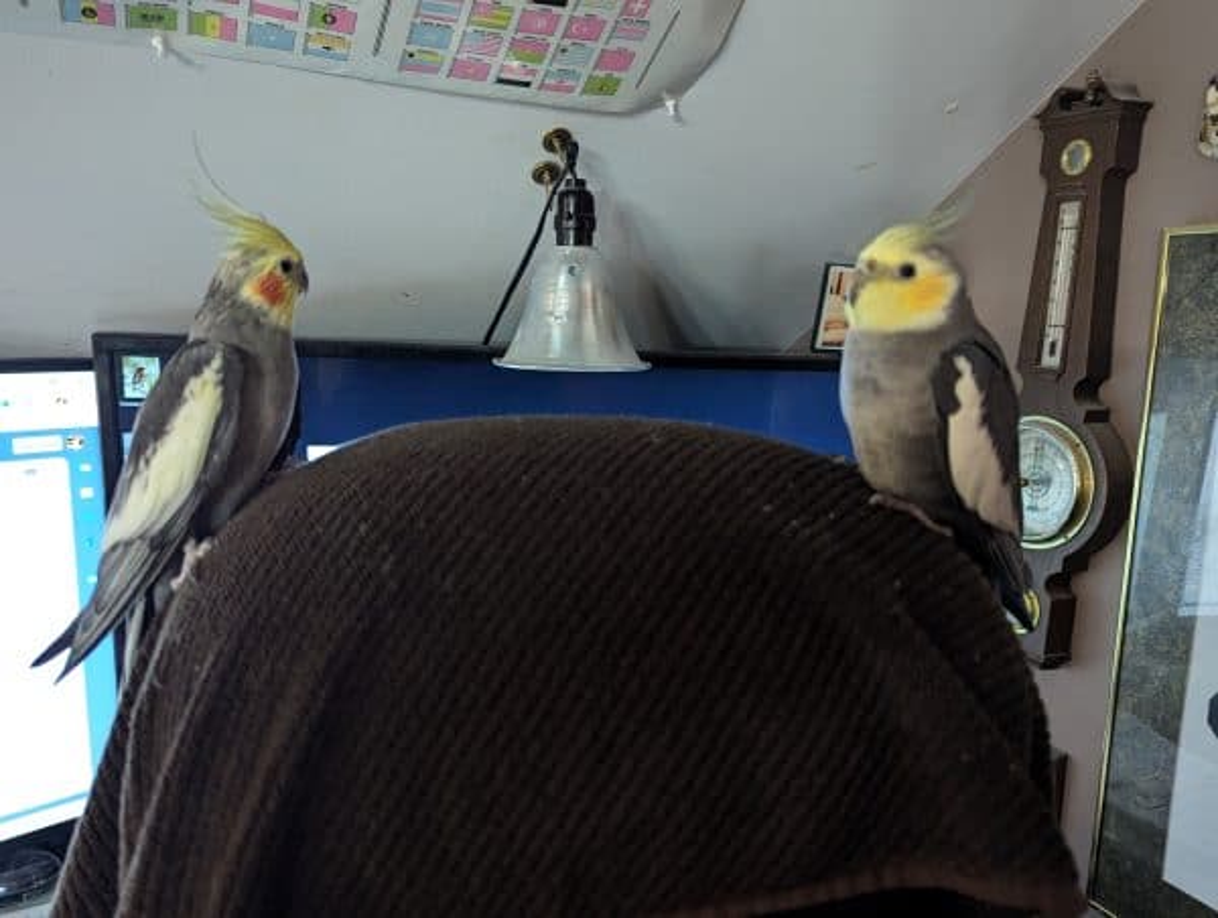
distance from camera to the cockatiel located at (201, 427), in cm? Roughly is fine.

It's roughly 57 centimeters from the lens.

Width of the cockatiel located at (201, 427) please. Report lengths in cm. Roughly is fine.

I'd say 7 centimeters.

